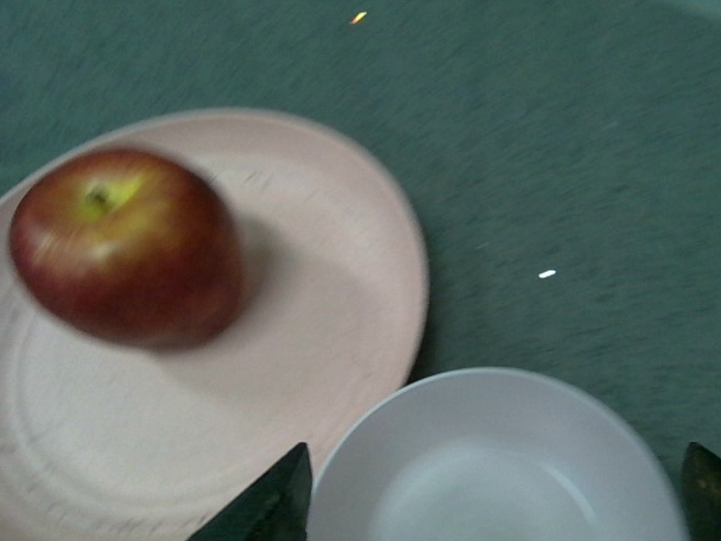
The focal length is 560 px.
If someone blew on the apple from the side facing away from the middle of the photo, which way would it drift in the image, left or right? right
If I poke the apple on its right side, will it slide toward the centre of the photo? no
